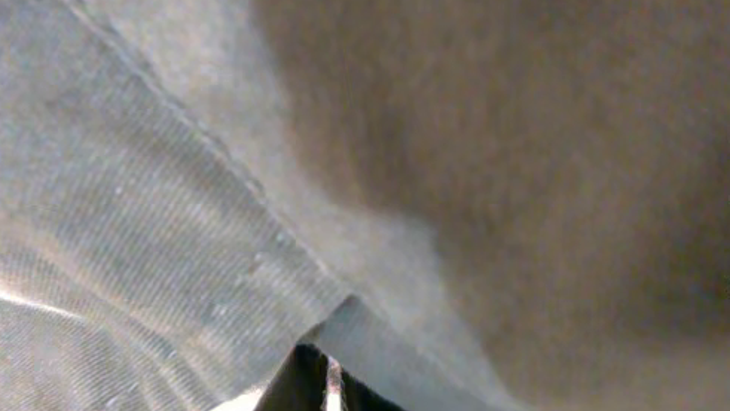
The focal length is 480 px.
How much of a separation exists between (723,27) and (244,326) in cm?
8.2

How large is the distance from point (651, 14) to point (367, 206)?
4.8cm

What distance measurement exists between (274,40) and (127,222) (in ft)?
0.13

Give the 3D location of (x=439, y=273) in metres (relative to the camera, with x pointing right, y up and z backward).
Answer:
(0.012, -0.011, -0.079)

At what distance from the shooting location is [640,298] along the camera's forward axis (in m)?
0.08

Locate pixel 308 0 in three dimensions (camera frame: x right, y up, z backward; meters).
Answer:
(-0.008, 0.030, -0.069)

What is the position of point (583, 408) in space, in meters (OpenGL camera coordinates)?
(0.037, -0.034, -0.085)

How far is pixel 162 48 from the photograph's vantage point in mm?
74

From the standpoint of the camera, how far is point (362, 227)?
80 millimetres

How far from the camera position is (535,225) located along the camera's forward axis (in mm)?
76

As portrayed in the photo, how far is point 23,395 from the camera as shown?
96 mm

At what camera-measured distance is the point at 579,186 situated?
0.07 m

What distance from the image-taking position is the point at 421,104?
0.241 feet

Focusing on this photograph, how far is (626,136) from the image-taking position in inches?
2.83

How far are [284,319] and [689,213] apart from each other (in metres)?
0.07

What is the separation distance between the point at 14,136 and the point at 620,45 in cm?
9.6

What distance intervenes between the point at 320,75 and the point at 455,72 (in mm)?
20

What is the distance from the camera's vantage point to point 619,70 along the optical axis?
6.9cm
